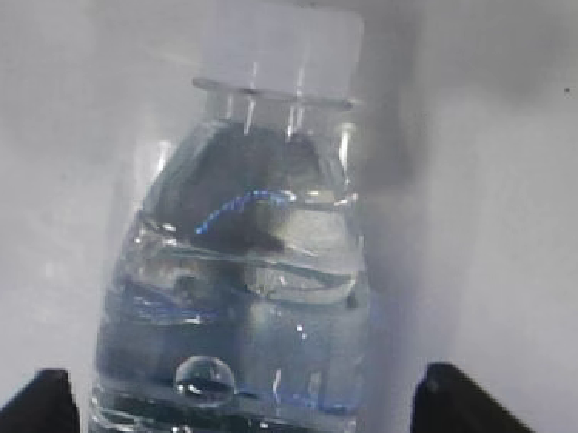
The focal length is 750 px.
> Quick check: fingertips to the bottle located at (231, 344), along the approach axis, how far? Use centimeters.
approx. 2.4 cm
